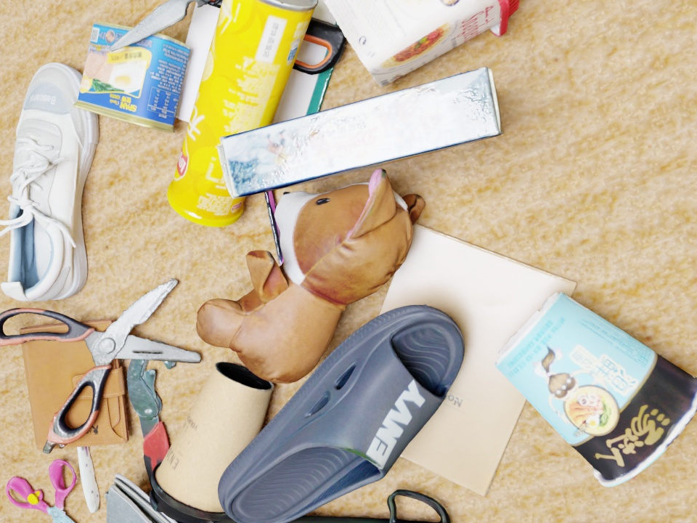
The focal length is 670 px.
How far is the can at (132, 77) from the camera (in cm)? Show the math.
Edges: (84, 64), (182, 86)
Actual size ~ 9.5 cm
Size in the image = sqrt((182 - 84)**2 + (86 - 64)**2) = 100 px
Distance = focal length * actual size / size in the image = 670 * 9.5 / 100 = 63.6 cm
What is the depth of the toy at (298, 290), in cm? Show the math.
Edges: (386, 172), (242, 363)
Actual size ~ 19.9 cm
Size in the image = sqrt((386 - 242)**2 + (363 - 172)**2) = 239 px
Distance = focal length * actual size / size in the image = 670 * 19.9 / 239 = 55.8 cm
